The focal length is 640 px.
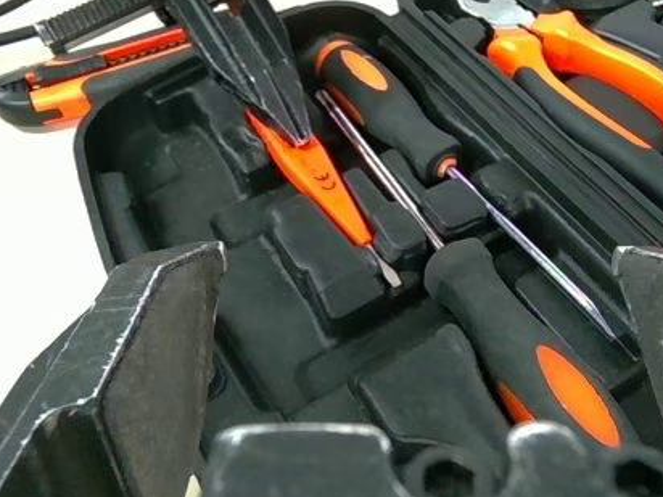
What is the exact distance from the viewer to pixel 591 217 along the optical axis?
19.8cm

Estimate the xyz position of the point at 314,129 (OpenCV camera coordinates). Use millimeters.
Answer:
(-6, -48, 258)

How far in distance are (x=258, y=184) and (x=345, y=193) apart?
0.134ft

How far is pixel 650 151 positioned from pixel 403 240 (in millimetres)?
88

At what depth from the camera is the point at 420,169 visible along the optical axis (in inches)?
9.10

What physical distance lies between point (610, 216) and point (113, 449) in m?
0.179

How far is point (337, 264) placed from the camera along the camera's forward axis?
8.22 inches

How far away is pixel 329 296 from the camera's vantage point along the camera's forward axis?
0.670ft

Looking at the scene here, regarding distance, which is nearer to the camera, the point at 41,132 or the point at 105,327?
the point at 105,327

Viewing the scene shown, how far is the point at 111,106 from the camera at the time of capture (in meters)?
0.261

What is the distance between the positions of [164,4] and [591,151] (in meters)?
0.181

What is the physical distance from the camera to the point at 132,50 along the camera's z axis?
311 millimetres

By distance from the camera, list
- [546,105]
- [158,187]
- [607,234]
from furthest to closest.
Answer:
[158,187] > [546,105] > [607,234]

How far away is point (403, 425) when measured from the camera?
0.176m

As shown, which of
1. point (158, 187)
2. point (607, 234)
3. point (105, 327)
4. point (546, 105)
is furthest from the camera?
point (158, 187)

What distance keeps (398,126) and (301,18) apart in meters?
0.077

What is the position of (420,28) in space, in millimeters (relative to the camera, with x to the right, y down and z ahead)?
(38, -93, 266)

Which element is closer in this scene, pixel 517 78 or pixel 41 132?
pixel 517 78

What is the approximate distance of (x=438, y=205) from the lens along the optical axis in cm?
21.5

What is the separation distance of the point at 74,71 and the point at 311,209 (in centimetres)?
14.9

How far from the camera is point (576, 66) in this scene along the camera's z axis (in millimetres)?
248

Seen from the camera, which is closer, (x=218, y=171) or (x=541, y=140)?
(x=541, y=140)

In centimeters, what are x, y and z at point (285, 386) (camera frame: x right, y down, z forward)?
(-1.4, 4.4, 20.5)
